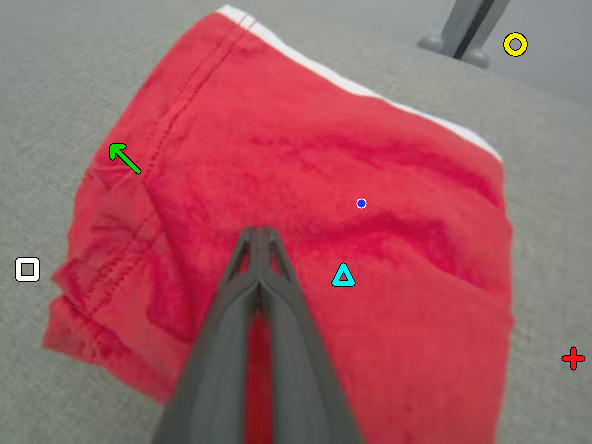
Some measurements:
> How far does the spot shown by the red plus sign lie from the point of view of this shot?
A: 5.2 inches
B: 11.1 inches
A
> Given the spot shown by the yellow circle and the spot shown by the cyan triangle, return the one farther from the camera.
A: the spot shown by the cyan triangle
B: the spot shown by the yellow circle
B
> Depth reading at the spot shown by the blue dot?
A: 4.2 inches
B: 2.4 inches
A
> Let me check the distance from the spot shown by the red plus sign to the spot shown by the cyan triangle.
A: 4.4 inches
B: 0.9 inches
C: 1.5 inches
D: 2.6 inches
A
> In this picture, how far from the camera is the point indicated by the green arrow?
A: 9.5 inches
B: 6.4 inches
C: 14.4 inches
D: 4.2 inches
D
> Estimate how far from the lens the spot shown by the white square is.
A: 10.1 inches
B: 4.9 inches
B
